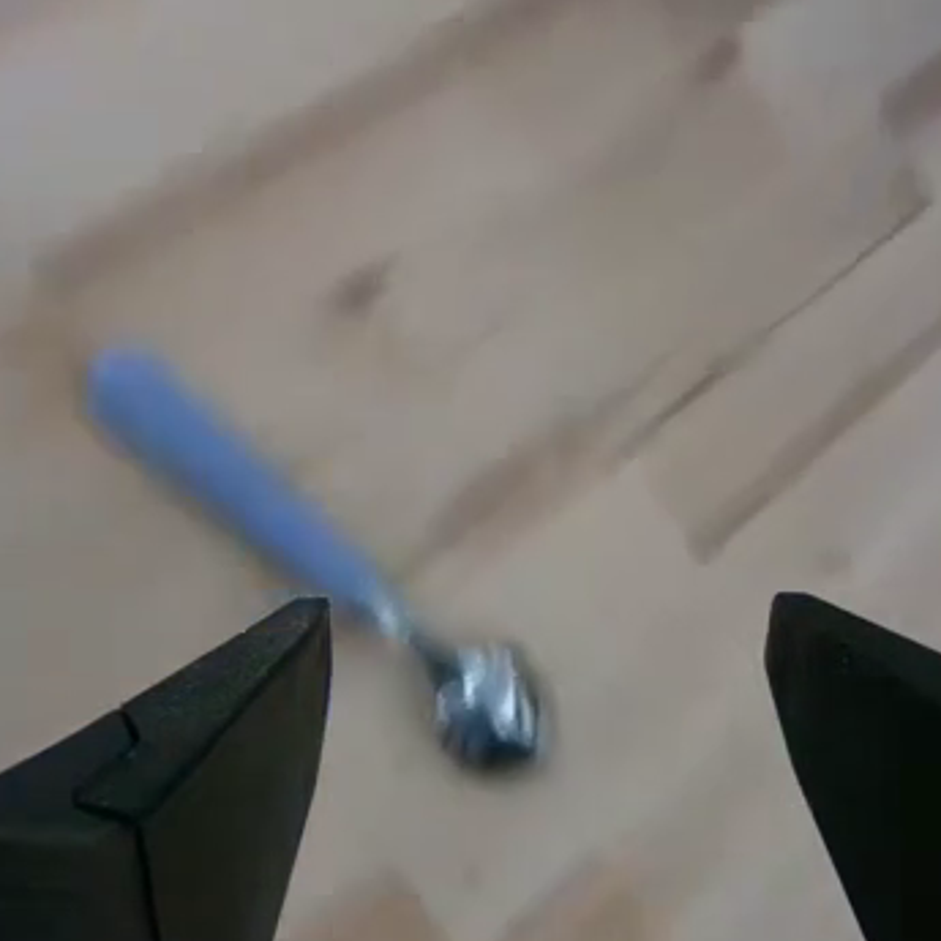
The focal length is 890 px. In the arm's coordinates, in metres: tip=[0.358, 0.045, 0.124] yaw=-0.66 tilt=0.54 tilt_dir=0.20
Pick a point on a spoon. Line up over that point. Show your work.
Spoon: pixel (306, 549)
Going straight down, the gripper lands at: (331, 575)
Gap right in the image ≈ -0.007 m
Gap up in the image ≈ 0.006 m
Image right, in the arm's axes = (cos(yaw), sin(yaw)) = (cos(-0.66), sin(-0.66)) = (0.790, -0.613)
Image up, in the arm's axes = (-sin(yaw), cos(yaw)) = (0.613, 0.790)
Move = gap right × image right + gap up × image up = -0.007 × (0.790, -0.613) + 0.006 × (0.613, 0.790) = (-0.002, 0.009) m
Goal = tip + move = (0.358, 0.045) + (-0.002, 0.009) = (0.356, 0.054) m
Distance to move = √((-0.002)² + 0.009²) = 0.009 m
Lined up to begin with (within 0.02 m)? 0.009 < 0.02, so yes
